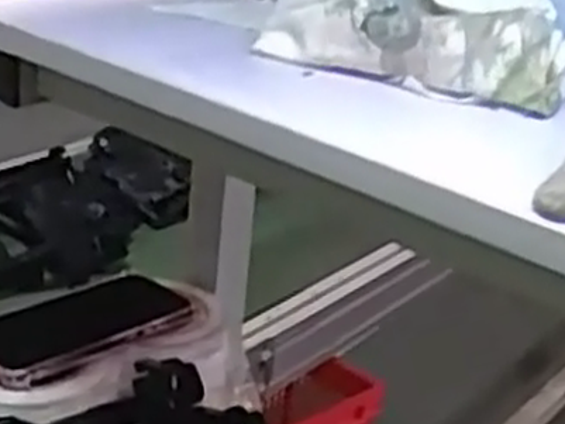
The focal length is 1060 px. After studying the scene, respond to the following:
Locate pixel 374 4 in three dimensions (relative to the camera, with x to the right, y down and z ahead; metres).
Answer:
(0.048, -0.108, 0.552)

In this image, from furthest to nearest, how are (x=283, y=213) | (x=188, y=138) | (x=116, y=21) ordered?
(x=283, y=213), (x=116, y=21), (x=188, y=138)

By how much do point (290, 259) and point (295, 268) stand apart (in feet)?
0.05

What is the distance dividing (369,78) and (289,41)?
0.177 feet

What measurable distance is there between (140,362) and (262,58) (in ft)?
0.86

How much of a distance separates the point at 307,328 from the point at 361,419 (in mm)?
524

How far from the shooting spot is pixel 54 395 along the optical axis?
26.83 inches

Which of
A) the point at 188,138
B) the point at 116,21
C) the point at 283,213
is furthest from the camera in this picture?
the point at 283,213

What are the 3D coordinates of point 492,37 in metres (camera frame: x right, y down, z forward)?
(0.102, -0.085, 0.517)

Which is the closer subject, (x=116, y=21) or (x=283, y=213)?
(x=116, y=21)

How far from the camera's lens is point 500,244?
418 millimetres

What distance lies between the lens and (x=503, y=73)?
1.701 ft

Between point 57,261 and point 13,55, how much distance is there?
56.8 centimetres

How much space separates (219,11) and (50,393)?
0.27 m

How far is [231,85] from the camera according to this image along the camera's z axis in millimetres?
577

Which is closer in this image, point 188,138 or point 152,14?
point 188,138

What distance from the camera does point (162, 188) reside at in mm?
1319

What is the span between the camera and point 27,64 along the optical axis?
0.61 meters

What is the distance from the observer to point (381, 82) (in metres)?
0.55

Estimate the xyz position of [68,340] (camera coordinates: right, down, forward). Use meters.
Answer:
(-0.146, 0.087, 0.716)

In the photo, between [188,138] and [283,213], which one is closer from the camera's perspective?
[188,138]

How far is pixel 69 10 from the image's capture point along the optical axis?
2.146 ft

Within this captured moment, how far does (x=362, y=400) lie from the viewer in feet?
5.31
